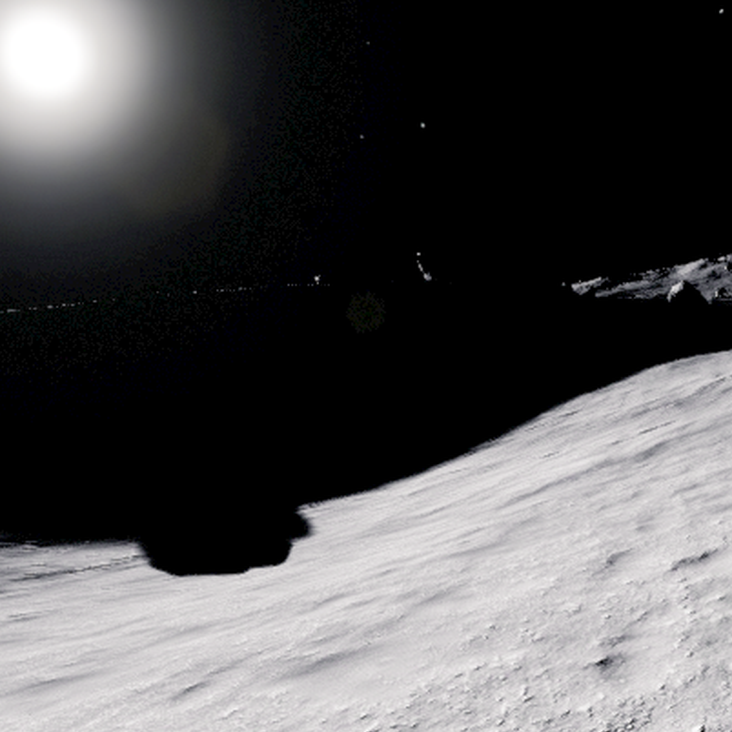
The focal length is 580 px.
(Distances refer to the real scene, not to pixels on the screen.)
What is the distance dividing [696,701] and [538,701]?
40.3 inches

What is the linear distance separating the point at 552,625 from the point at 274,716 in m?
2.46

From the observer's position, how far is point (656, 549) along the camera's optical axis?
21.0 ft

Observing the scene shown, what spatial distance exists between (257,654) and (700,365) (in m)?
32.1

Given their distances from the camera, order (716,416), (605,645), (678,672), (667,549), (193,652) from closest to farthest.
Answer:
(678,672) → (605,645) → (667,549) → (193,652) → (716,416)

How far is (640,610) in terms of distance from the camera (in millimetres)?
4751

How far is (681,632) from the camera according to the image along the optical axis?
407 centimetres

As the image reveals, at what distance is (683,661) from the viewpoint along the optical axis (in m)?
3.64

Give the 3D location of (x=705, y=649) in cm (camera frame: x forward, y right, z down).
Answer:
(371, 238, 199)

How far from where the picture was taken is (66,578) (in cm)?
1712

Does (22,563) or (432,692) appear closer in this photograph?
(432,692)

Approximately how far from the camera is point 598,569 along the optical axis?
6.27 m

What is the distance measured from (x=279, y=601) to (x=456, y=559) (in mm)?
2945

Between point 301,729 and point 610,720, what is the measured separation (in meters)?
2.30

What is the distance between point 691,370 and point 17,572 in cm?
3034

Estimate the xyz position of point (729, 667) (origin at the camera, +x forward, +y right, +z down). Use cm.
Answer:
(339, 235, 195)

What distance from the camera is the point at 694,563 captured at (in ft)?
18.0

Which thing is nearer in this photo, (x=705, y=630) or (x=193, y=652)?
(x=705, y=630)

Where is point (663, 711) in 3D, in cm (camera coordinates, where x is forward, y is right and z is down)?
(318, 178, 206)

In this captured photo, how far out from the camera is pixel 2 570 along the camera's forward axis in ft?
61.4

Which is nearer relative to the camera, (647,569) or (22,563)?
(647,569)

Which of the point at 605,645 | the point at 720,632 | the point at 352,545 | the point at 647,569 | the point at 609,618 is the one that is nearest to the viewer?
the point at 720,632

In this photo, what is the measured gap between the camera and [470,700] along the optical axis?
4.05 meters
